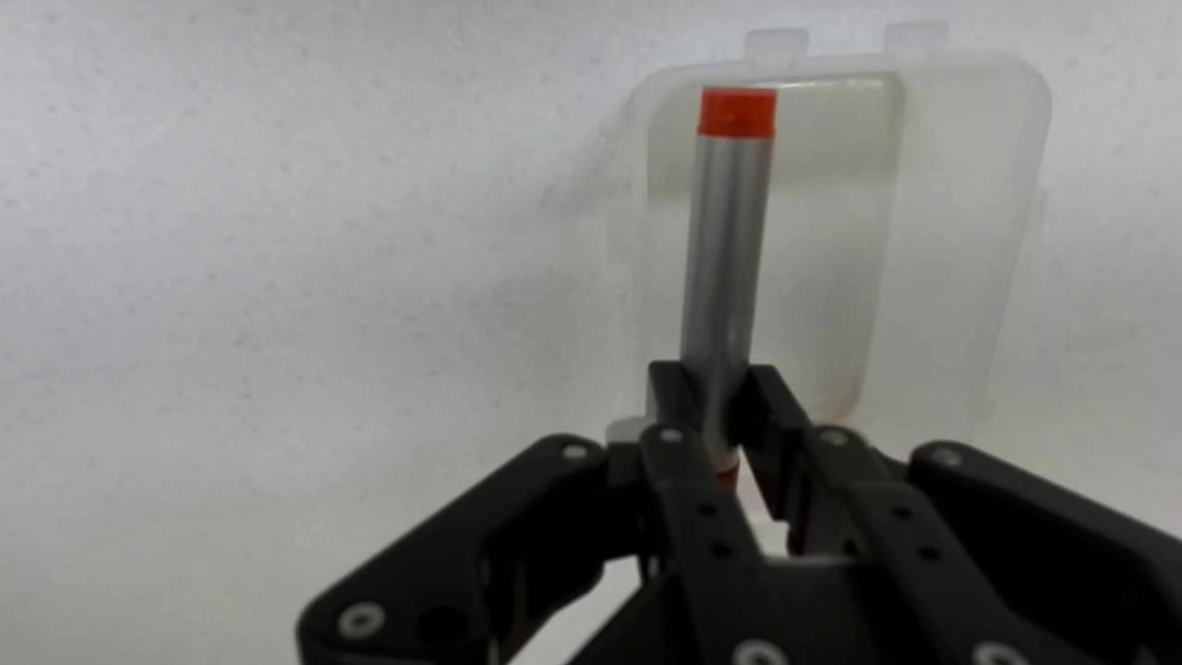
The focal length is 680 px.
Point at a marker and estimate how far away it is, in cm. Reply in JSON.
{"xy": [736, 123], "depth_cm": 14.4}
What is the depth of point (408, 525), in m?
0.35
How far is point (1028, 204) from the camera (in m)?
0.29
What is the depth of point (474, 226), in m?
0.28
